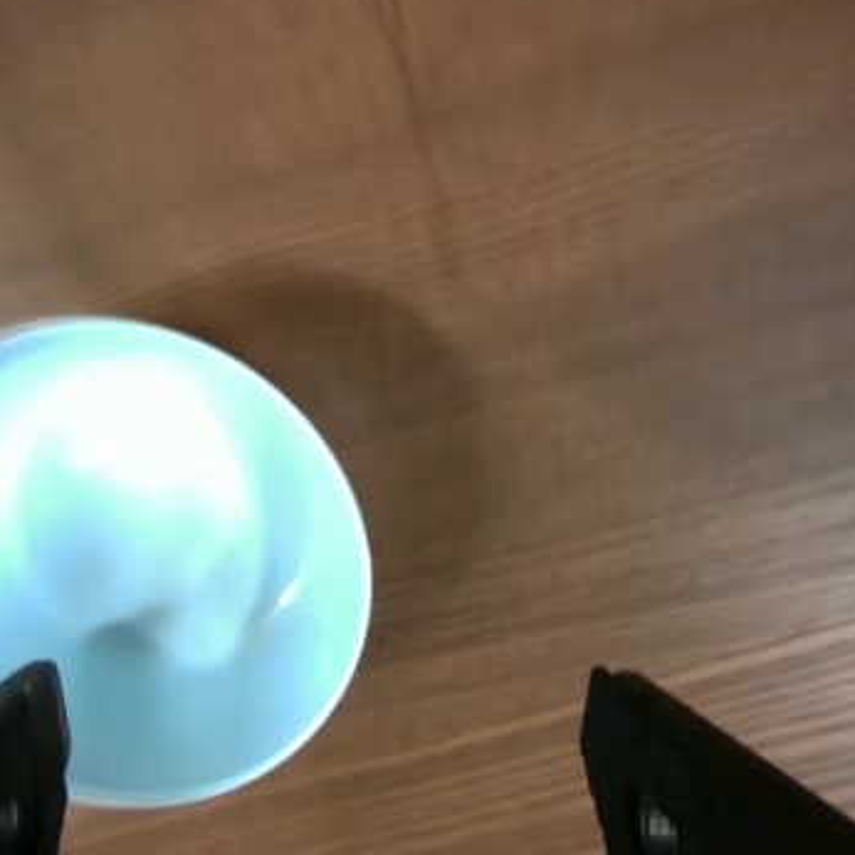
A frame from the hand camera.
(1) Under 8 cm from my fingertips to the light blue bowl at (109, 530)?
(A) Yes
(B) No
Solution: (B)
